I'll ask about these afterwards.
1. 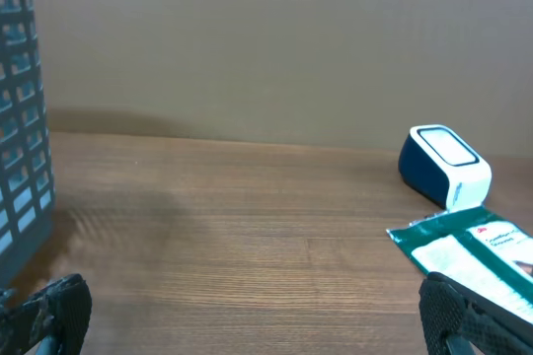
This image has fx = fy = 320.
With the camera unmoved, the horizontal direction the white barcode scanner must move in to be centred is left.
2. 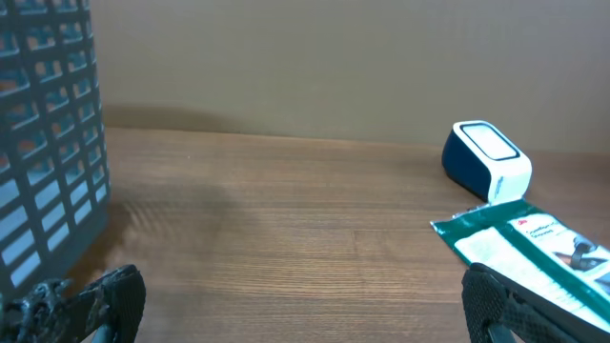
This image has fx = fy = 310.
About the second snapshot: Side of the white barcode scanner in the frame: right.
